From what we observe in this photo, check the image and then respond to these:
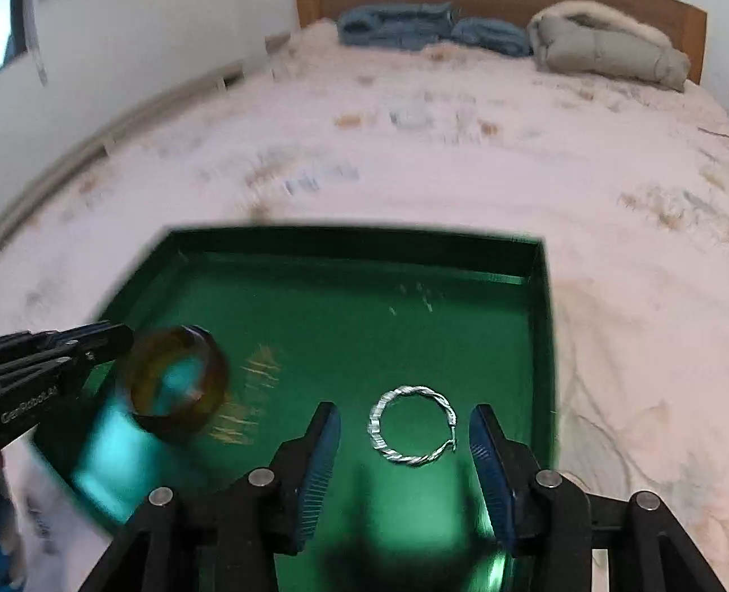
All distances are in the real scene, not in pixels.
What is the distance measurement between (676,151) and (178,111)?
1.852 m

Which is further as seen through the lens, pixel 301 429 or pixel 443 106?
pixel 443 106

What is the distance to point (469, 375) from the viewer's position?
0.163 m

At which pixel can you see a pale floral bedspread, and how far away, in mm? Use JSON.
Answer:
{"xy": [650, 218], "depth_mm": 236}

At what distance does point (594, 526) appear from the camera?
0.053m

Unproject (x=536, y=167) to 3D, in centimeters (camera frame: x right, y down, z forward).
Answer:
(17.5, -13.8, 31.5)

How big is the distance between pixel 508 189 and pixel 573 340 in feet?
0.570

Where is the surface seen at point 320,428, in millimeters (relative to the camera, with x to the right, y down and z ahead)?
(-14, 40, 100)

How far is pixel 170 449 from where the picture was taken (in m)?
0.159

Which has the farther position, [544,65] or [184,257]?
[544,65]

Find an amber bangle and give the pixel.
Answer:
[176,381]

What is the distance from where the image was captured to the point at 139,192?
1.589 feet

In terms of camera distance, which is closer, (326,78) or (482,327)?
(482,327)

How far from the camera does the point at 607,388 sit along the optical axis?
141 millimetres

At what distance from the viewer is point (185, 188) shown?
17.23 inches

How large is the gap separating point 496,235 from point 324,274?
0.114m

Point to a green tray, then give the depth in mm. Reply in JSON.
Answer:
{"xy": [339, 252], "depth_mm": 234}

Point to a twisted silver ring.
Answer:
(410,424)

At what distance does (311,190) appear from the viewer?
0.338m

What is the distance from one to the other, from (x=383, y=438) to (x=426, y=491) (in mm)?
32

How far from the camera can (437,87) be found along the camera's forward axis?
0.636m
